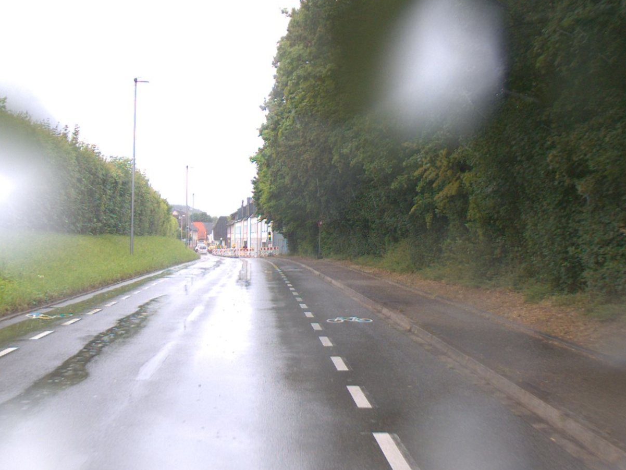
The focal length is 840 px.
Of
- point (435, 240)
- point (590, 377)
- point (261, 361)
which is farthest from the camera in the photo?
point (435, 240)

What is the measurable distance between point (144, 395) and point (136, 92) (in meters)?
32.9

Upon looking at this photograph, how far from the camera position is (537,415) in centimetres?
720

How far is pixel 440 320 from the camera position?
13.7 m

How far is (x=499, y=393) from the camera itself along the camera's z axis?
8094 millimetres

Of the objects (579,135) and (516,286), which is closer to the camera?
(579,135)

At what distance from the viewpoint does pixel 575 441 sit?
635cm

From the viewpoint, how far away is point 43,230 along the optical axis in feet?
102

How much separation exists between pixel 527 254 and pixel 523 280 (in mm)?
1594

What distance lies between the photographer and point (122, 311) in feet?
52.9

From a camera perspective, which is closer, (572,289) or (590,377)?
(590,377)

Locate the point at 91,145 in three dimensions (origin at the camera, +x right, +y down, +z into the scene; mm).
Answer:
(-10511, -4027, 39517)

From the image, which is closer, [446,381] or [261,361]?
[446,381]

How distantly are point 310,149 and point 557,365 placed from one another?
25944 mm

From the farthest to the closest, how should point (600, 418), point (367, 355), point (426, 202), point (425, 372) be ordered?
1. point (426, 202)
2. point (367, 355)
3. point (425, 372)
4. point (600, 418)

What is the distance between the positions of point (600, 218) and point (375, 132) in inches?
479

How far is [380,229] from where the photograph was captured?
3450cm

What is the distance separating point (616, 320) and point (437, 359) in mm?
3369

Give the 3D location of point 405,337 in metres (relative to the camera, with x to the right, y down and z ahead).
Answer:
(1.36, 1.43, 12.42)

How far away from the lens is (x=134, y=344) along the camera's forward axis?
1117 cm

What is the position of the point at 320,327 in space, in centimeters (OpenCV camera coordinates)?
(12, 142, 1356)

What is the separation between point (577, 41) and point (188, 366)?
20.8ft

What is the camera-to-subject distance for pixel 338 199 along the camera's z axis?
39738mm
